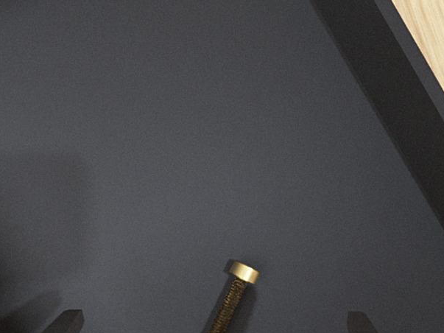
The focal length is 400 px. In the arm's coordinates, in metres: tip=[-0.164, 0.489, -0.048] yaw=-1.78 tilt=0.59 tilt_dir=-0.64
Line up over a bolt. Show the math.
Bolt: pixel (228, 305)
Where the gripper would land: (194, 288)
Error right in the picture ≈ 0.010 m
Error up in the picture ≈ -0.005 m
Picture right, in the arm's axes = (cos(yaw), sin(yaw)) = (cos(-1.78), sin(-1.78)) = (-0.208, -0.978)
Picture up, in the arm's axes = (-sin(yaw), cos(yaw)) = (0.978, -0.208)
Move = error right · picture right + error up · picture up = 0.010 · (-0.208, -0.978) + (-0.005) · (0.978, -0.208) = (-0.007, -0.009) m
Goal = tip + move = (-0.164, 0.489) + (-0.007, -0.009) = (-0.171, 0.480) m
Distance to move = √((-0.007)² + (-0.009)²) = 0.011 m
Lined up before moving (within 0.02 m)? 0.011 < 0.02, so yes
